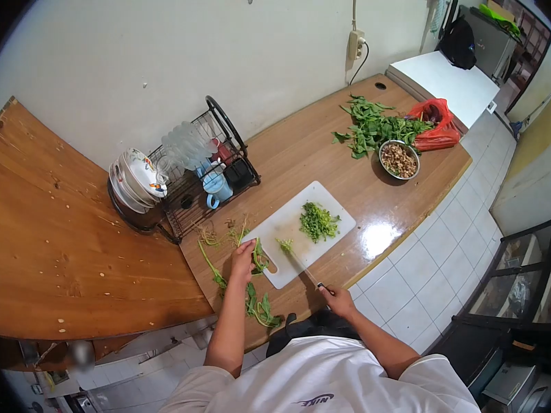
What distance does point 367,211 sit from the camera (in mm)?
730

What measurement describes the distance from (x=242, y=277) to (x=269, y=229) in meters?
0.24

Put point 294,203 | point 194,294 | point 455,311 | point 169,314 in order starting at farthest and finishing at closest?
point 455,311, point 294,203, point 194,294, point 169,314

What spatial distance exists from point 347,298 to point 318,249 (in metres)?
0.21

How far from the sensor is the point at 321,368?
30.1 cm

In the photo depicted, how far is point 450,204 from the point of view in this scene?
131.3cm

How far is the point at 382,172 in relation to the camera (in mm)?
759

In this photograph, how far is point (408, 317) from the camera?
1.12 m

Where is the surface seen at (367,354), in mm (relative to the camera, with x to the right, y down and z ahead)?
(210, 342, 365)

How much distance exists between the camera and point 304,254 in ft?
2.35

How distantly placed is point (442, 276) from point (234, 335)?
1.57 meters

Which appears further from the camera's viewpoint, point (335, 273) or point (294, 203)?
point (294, 203)

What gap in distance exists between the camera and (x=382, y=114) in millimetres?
845

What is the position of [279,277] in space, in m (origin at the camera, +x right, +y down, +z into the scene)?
(0.014, 0.247, 0.705)

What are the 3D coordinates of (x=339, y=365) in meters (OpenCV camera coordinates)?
(0.118, 0.303, 0.304)

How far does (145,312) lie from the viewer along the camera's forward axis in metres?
0.38

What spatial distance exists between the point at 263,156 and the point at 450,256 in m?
1.56

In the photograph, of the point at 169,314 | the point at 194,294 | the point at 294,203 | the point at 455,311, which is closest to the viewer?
the point at 169,314

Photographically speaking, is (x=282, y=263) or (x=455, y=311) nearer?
(x=282, y=263)

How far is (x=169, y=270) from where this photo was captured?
0.62 meters

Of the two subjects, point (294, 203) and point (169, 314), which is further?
point (294, 203)

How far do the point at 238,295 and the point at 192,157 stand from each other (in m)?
0.44

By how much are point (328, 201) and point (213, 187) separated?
41.5 centimetres
